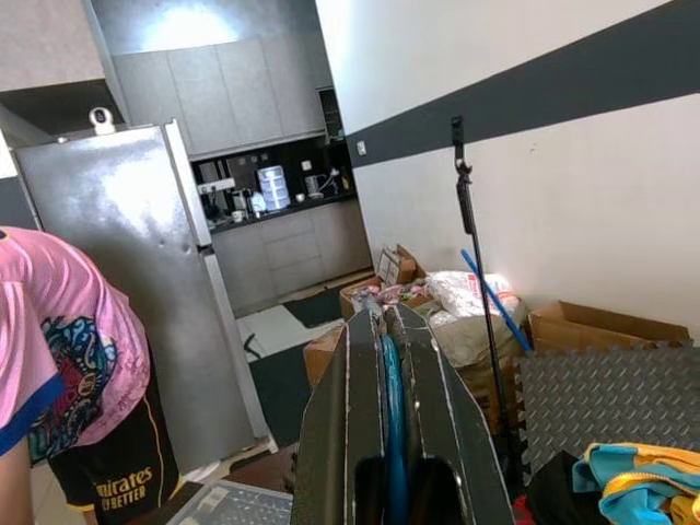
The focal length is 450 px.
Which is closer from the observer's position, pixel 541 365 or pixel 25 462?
pixel 25 462

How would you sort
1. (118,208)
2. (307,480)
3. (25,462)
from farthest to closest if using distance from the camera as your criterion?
(118,208) → (25,462) → (307,480)

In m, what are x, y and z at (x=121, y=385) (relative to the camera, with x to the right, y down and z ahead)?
(-0.448, 0.242, 0.846)

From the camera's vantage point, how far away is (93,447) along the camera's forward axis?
2.793 ft

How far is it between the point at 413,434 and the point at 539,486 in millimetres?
633

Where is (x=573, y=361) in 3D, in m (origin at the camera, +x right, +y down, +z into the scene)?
(0.614, 0.287, 1.246)

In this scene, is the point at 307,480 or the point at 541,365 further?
the point at 541,365

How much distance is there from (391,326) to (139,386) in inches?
36.32

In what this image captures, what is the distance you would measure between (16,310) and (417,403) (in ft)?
2.220

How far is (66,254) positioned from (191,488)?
51.1 cm

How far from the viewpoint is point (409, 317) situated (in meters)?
0.101

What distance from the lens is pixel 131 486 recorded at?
846mm

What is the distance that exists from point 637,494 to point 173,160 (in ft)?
5.500

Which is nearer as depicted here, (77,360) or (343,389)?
(343,389)

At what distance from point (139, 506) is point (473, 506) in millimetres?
1001

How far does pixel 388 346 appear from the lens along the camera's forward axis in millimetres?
89

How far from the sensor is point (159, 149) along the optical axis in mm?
1660

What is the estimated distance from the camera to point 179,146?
1.688m

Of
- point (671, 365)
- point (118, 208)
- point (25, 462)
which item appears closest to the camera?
point (25, 462)

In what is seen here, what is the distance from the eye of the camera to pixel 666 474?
504 mm

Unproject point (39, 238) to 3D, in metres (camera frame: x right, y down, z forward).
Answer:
(-0.553, -0.036, 0.771)

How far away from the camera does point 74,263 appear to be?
31.49 inches

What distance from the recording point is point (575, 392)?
1199 mm
